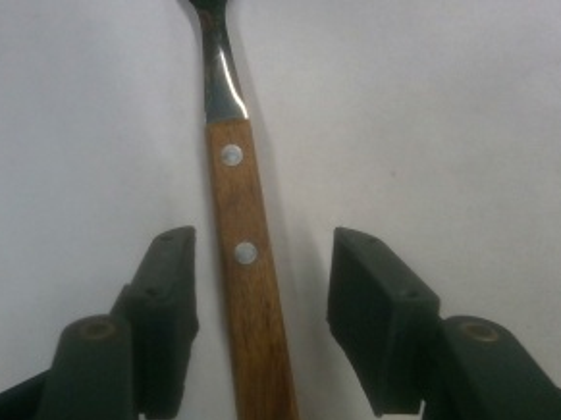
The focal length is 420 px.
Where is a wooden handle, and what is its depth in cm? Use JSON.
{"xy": [263, 376], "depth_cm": 10.7}
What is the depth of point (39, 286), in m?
0.124
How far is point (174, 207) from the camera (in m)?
0.126
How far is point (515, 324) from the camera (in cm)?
11.6
